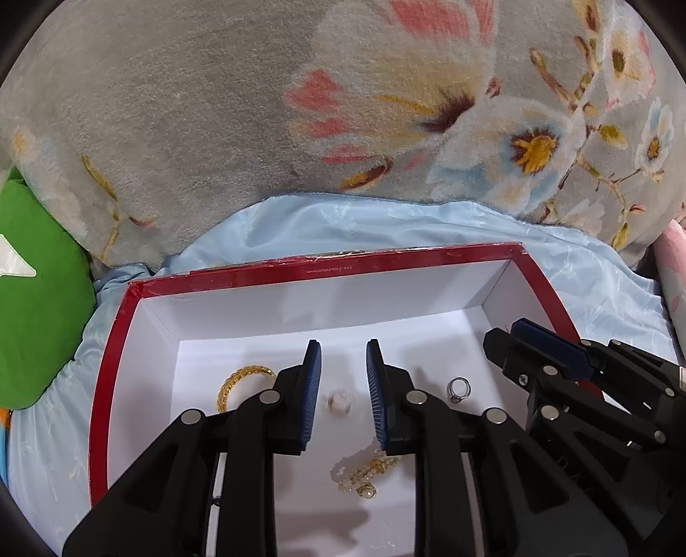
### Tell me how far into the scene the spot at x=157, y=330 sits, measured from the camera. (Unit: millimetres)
188 millimetres

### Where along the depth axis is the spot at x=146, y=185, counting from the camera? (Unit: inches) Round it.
8 inches

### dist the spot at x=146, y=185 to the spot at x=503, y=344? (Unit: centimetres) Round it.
32 centimetres

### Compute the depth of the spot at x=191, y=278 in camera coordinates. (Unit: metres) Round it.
0.17 metres

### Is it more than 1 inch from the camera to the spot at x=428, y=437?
Yep

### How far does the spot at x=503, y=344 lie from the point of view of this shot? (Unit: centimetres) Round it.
11 centimetres

